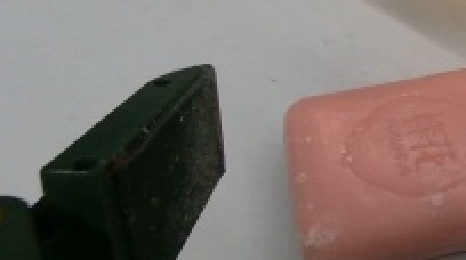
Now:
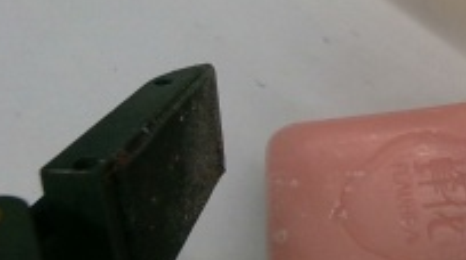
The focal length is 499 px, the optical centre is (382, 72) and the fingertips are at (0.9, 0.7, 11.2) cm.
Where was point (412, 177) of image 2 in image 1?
[401, 128]
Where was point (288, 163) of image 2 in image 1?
[303, 125]
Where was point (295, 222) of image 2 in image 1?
[311, 167]
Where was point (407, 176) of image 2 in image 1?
[397, 128]
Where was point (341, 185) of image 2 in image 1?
[346, 138]
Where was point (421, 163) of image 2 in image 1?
[408, 117]
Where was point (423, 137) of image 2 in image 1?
[409, 99]
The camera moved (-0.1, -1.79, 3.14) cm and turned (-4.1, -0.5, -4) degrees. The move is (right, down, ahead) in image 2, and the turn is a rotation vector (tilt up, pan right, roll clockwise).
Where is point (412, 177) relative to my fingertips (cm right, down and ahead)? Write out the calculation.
Same point in image 1: (401, 128)
Lens distortion: small
Corrected for the turn = (401, 128) rotated by (4.1, 0.5, 4) degrees = (403, 93)
Shift in y = 93 - 177 = -84 px
Pixels from centre = 93 - 72 = 21 px
Depth = (focal length * move down - pixels from centre * move ahead) / shift = (499 * (-1.79) - 21 * 3.14) / (-84) = (-893.21 - 65.94) / (-84) = -959.15 / (-84) = 11.4 cm
Right of the camera = (x - centre x) * depth / focal length = (412 - 382) * 11.4 / 499 = 0.7 cm
Down from the camera = (y - centre y) * depth / focal length = (177 - 72) * 11.4 / 499 = 2.4 cm
From the fingertips = (right, down, depth) - fingertips = (0.7, 2.4, 11.4) - (0.9, 0.7, 11.2) = (-0.2, 1.7, 0.2) cm
Between the fingers? maybe
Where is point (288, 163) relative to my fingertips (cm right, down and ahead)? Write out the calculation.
Same point in image 1: (303, 125)
Lens distortion: small
Corrected for the turn = (303, 125) rotated by (4.1, 0.5, 4) degrees = (306, 84)
Shift in y = 84 - 163 = -79 px
Pixels from centre = 84 - 72 = 12 px
Depth = (focal length * move down - pixels from centre * move ahead) / shift = (499 * (-1.79) - 12 * 3.14) / (-79) = (-893.21 - 37.68) / (-79) = -930.89 / (-79) = 11.8 cm
Right of the camera = (x - centre x) * depth / focal length = (288 - 382) * 11.8 / 499 = -2.2 cm
Down from the camera = (y - centre y) * depth / focal length = (163 - 72) * 11.8 / 499 = 2.2 cm
From the fingertips = (right, down, depth) - fingertips = (-2.2, 2.2, 11.8) - (0.9, 0.7, 11.2) = (-3.1, 1.5, 0.6) cm
Between the fingers? maybe
